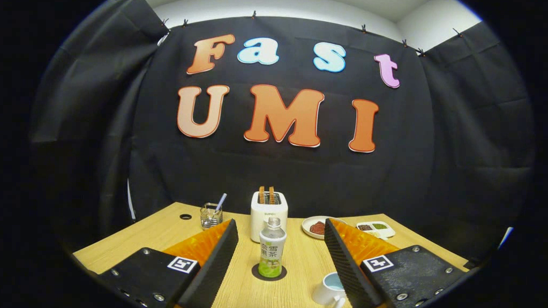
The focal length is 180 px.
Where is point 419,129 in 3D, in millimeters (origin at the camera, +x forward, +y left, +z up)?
(789, -879, 163)

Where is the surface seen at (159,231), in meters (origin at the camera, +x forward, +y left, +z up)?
(0.468, 0.409, -0.315)

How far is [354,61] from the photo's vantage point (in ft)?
2.64

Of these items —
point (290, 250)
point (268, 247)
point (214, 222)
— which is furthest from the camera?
point (214, 222)

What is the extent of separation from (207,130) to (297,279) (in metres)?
0.78

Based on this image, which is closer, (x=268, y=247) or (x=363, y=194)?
(x=268, y=247)

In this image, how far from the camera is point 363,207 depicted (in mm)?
798

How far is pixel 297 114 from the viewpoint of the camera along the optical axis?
2.574 feet

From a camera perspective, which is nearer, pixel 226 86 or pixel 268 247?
pixel 268 247

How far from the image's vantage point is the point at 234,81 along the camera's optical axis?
802 millimetres

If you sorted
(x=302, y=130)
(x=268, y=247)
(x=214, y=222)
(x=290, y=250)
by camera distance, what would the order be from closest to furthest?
(x=268, y=247) → (x=290, y=250) → (x=214, y=222) → (x=302, y=130)

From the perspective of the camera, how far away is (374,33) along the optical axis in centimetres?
83.0

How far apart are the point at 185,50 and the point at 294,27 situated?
711 mm

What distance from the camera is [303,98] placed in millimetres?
785

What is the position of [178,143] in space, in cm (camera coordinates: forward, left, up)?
(81.2, 49.3, 5.7)

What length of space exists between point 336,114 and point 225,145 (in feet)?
1.81

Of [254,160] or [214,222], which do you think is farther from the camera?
[254,160]

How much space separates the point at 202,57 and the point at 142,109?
19.72 inches

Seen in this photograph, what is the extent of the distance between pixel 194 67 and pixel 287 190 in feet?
3.02

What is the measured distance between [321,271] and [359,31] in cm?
150.4

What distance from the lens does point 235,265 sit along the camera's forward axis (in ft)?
1.18

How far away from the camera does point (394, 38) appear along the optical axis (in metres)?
0.84

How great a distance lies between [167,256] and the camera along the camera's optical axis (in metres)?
0.07
